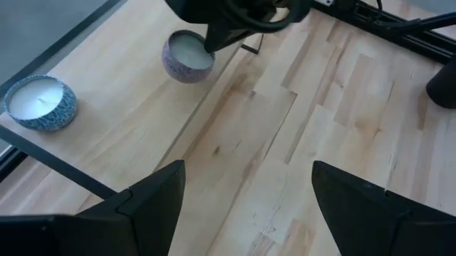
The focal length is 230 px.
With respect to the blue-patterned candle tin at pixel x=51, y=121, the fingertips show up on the right side of the frame.
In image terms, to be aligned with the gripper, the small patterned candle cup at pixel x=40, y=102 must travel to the right.
